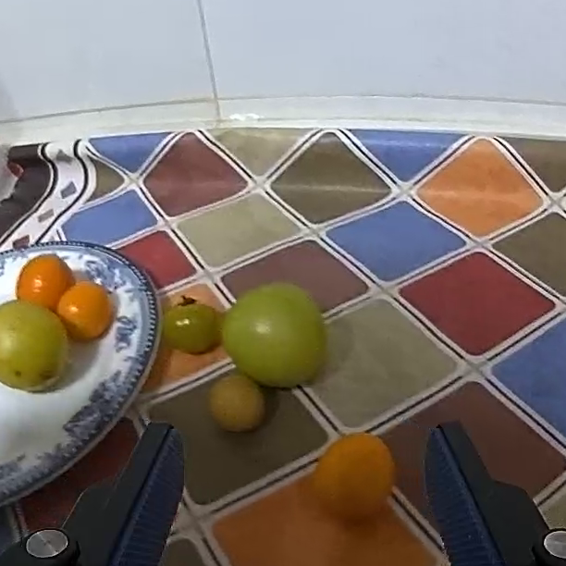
If someone behind the camera can't find the yellow-green apple at (22, 343), should I say check to the right or left of the small green tomato at (190, 326)?
(A) left
(B) right
(A) left
In a y-up frame laid over the photo, is the y component of the offset vector from the big green apple at (276, 336) toward the orange at (353, 473) positive or negative?
(A) negative
(B) positive
(A) negative
If the gripper were lined up over the small yellow fruit at (238, 401) but meant to reach the yellow-green apple at (22, 343), which way should it shift in the image, right or left?
(A) right
(B) left
(B) left
Which way would a fan aimed from the orange at (353, 473) at the small yellow fruit at (238, 401) push the air, right or left as seen by the camera?
(A) right
(B) left
(B) left
